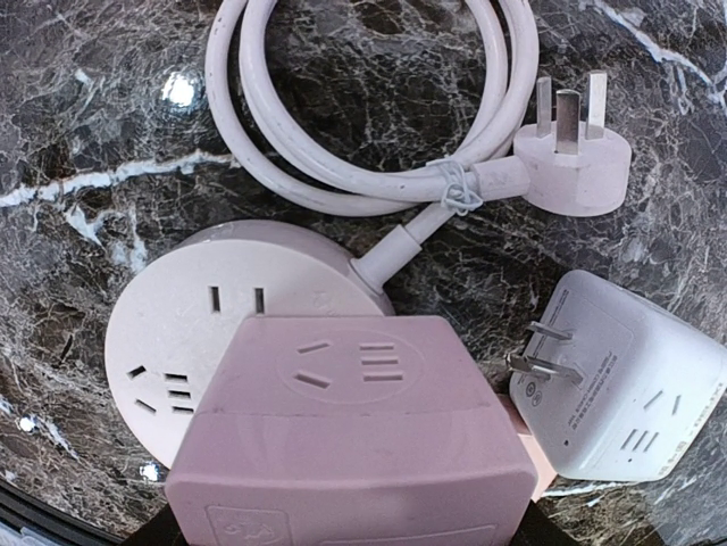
(1) Locate the pink cube adapter with one point.
Solution: (352, 432)
(2) Give a pixel on a white adapter, and its distance along the optical axis in millimeters.
Solution: (619, 387), 85 mm
(3) At which pixel can you see the round pink socket, and how far away, in millimeters?
Solution: (187, 330), 104 mm
(4) Let me check the distance from pixel (124, 67) to pixel (317, 230). Answer in millimeters. Number only.
Solution: 92
